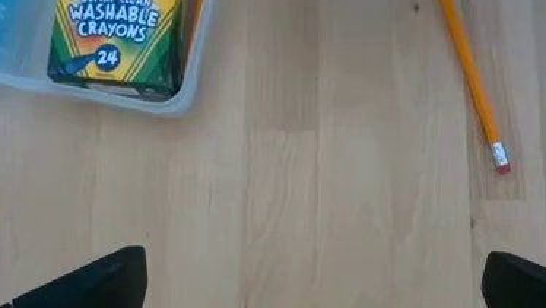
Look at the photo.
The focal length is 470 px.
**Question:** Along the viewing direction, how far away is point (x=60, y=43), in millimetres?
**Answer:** Approx. 281 millimetres

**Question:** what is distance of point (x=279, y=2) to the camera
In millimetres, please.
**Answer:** Approx. 324 millimetres

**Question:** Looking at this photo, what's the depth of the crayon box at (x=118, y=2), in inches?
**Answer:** Approx. 11.1 inches

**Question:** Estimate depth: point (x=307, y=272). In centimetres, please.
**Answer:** Approx. 28.1 centimetres

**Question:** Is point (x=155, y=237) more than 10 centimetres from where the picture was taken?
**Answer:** Yes

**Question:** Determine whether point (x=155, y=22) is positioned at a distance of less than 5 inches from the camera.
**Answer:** No

